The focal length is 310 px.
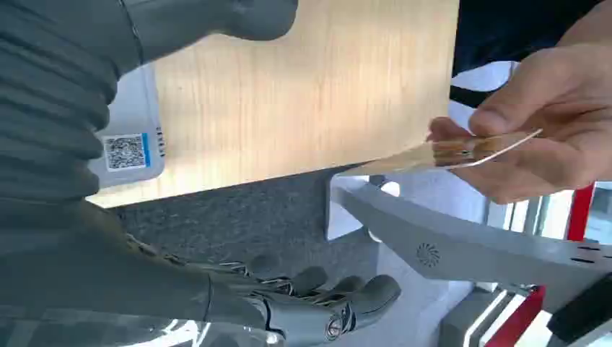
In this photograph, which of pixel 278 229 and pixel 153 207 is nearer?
pixel 153 207

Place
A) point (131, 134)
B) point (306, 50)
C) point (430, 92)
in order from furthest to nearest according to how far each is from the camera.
point (430, 92) → point (306, 50) → point (131, 134)

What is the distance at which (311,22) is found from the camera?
313 mm

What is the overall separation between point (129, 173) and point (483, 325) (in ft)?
12.281

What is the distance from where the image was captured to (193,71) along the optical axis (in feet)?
0.816

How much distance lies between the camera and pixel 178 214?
112.7 cm

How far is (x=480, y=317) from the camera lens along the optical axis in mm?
3152

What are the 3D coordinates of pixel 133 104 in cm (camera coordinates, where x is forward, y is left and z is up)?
(19.9, 11.1, 4.6)

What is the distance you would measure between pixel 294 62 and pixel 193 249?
41.26 inches

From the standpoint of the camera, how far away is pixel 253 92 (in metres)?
0.288

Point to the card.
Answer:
[452, 151]

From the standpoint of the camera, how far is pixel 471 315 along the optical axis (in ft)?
10.437

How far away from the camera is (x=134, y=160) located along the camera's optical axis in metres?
0.205

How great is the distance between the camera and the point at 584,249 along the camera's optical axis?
2.936 ft

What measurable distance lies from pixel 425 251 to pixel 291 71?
1.146 metres

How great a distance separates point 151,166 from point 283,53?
0.166 meters

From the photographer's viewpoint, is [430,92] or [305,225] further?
[305,225]

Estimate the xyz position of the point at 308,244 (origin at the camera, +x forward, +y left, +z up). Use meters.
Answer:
(1.637, -0.010, -0.361)
